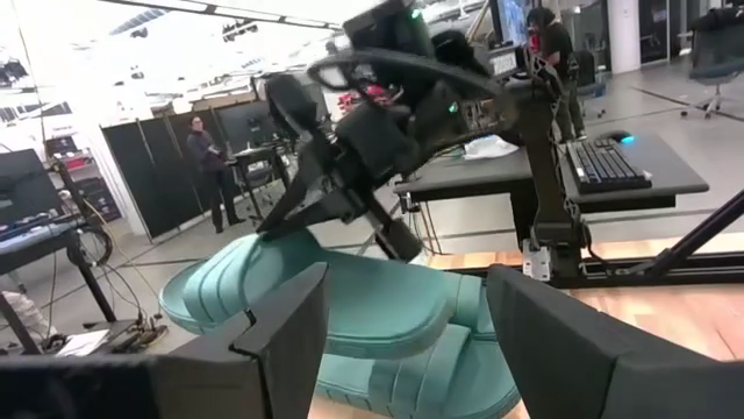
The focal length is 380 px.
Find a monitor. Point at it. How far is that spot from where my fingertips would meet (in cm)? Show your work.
Where the fingertips would meet: pixel (410, 279), depth ≈ 11.0 cm
Monitor: pixel (29, 198), depth ≈ 243.2 cm
Forward = object depth − fingertip depth = 243.2 − 11.0 = 232.2 cm
Right of the fingertips ≈ -226.7 cm
Down from the fingertips ≈ -11.6 cm
Total distance = √(forward² + right² + down²) = √(232.2² + (-226.7)² + (-11.6)²) = 324.7 cm
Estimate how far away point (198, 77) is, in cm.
472.6
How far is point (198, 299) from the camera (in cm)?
30.9
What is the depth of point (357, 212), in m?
0.31
